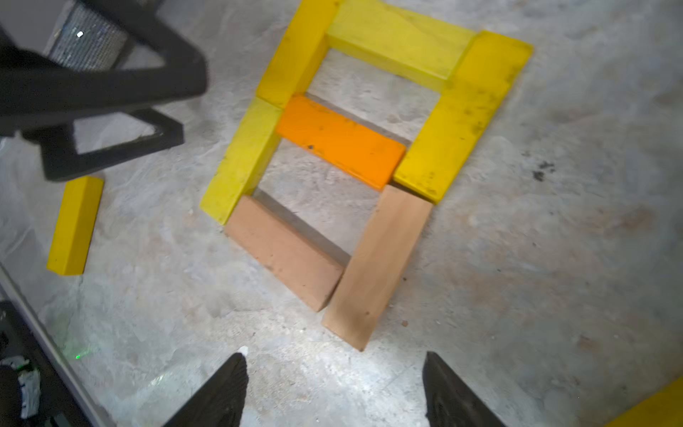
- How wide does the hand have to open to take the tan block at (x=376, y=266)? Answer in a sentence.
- To fit around the tan block at (x=376, y=266), the fingers should spread 3.1 cm.
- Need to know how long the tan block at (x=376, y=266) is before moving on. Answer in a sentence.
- The estimated length of the tan block at (x=376, y=266) is 9.1 cm.
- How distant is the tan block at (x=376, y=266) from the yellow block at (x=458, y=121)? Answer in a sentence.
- The tan block at (x=376, y=266) lies at a distance from the yellow block at (x=458, y=121) of about 9.2 cm.
